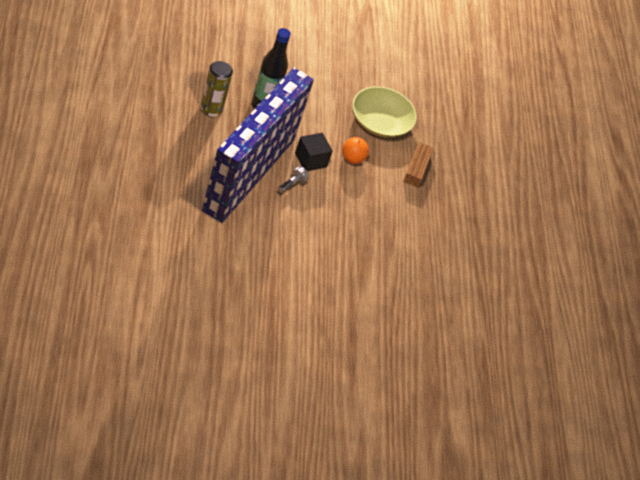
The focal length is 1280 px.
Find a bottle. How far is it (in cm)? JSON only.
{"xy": [272, 67], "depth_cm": 284.8}
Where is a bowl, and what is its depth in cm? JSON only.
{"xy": [384, 112], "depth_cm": 304.8}
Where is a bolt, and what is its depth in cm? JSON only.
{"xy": [296, 178], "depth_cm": 282.6}
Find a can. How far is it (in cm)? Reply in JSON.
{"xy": [216, 88], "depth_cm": 283.9}
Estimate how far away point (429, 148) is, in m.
2.971
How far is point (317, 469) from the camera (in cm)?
242.6
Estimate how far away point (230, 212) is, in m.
2.746
